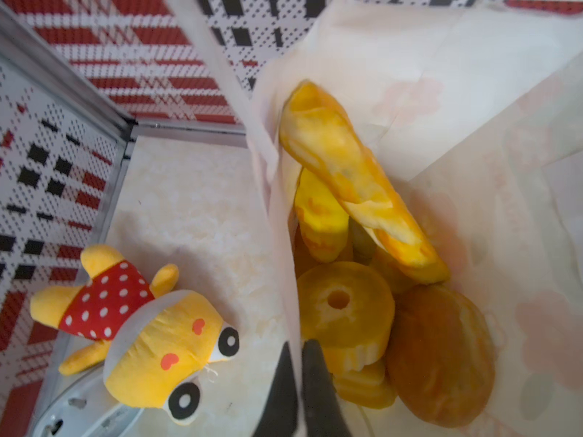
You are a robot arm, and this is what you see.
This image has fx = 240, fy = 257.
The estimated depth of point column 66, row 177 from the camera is 371 mm.
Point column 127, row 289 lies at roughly 290 mm from the camera.
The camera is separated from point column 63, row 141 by 362 mm.
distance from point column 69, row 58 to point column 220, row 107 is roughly 184 mm
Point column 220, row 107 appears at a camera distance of 383 mm.
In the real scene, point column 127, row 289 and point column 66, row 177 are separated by 210 mm, point to point.
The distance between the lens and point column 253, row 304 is 326 mm.
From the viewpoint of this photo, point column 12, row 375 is 332 mm away.
